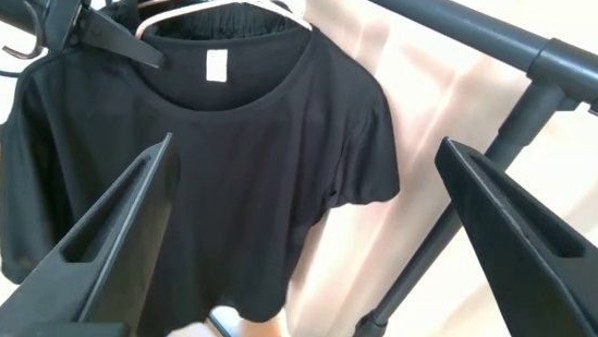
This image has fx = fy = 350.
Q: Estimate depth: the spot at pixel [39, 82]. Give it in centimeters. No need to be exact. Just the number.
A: 40
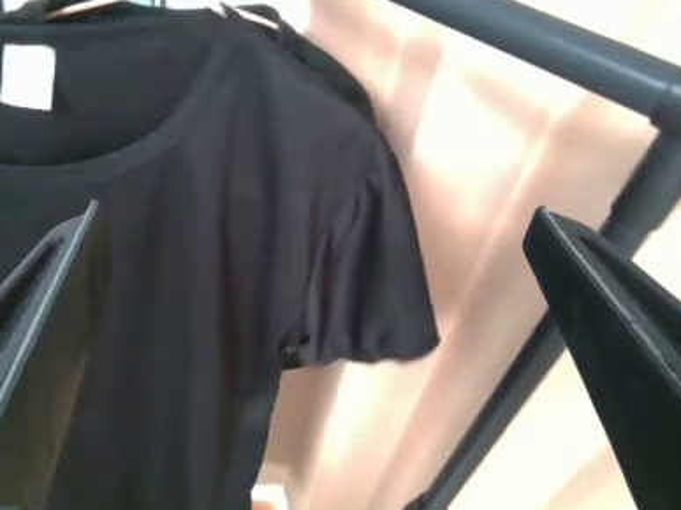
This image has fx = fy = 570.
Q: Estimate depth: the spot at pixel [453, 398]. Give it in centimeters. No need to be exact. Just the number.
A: 68
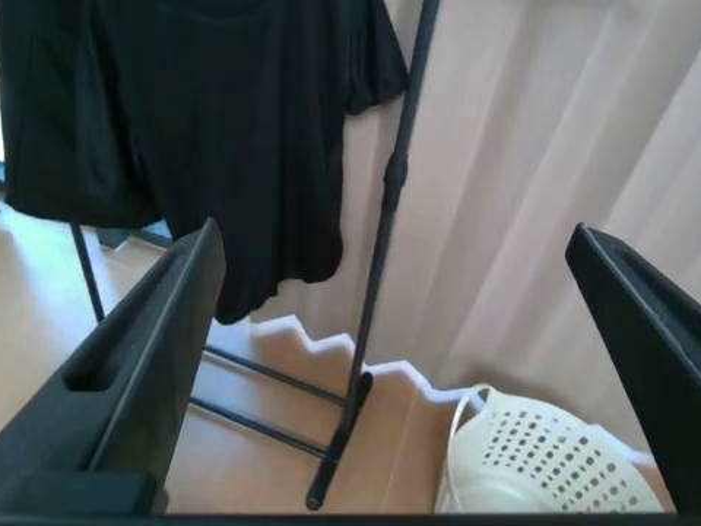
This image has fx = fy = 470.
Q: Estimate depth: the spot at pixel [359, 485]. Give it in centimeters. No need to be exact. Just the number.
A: 116
